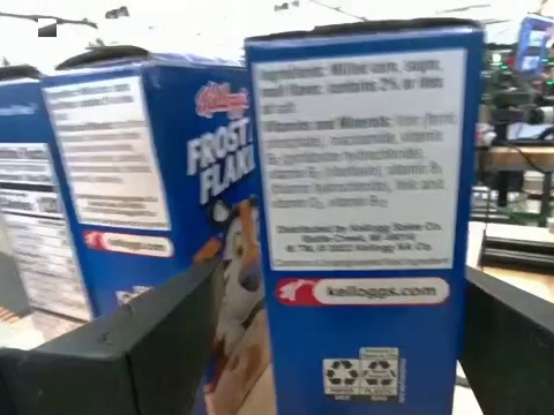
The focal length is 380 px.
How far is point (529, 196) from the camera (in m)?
2.749
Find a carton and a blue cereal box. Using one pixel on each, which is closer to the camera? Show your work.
Carton: pixel (149, 142), depth ≈ 9.7 cm
Blue cereal box: pixel (367, 92), depth ≈ 6.6 cm
Depths: 6.6 < 9.7
Answer: blue cereal box
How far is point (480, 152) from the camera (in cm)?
143.3
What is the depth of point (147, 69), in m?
0.093
